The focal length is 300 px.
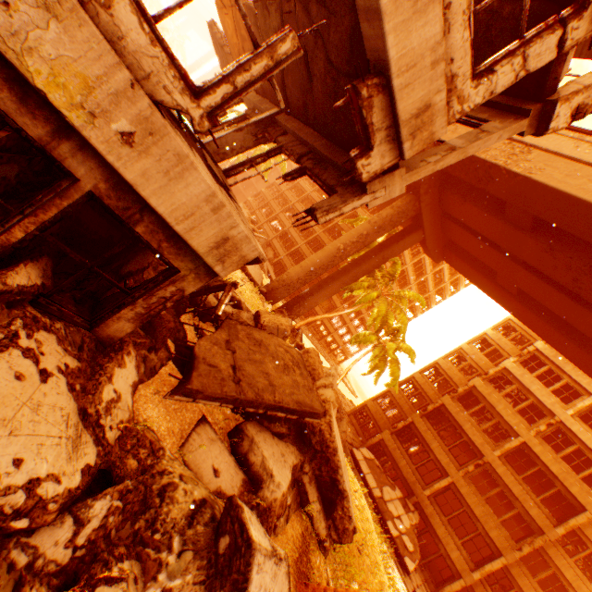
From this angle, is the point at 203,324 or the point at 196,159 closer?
the point at 196,159

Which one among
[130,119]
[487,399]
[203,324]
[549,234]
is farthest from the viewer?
[487,399]

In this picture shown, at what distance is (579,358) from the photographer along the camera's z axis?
58.8ft

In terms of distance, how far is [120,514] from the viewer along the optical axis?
11.0 ft

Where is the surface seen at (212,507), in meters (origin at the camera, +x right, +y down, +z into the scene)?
(-1.14, 2.88, 4.04)

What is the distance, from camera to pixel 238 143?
8031 mm

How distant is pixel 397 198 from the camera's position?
28.3 meters

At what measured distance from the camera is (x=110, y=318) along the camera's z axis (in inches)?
163

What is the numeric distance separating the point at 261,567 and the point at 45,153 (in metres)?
4.97

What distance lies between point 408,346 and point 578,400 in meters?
13.6

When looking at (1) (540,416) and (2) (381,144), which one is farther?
(1) (540,416)

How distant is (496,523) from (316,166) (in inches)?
1048

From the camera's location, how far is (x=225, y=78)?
2.90m

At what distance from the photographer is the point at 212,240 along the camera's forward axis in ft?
12.4

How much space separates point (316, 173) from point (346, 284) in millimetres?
19502

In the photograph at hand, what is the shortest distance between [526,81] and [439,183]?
17867 millimetres

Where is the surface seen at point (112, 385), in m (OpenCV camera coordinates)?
(-2.49, 1.21, 4.02)

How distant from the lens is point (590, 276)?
45.8ft

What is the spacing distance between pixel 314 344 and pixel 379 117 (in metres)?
37.6

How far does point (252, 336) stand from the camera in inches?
308

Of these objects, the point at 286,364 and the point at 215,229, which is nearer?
the point at 215,229

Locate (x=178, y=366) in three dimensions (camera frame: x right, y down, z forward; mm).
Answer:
(-2534, 1532, 6410)

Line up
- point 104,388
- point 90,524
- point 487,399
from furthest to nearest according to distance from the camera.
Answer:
point 487,399, point 104,388, point 90,524
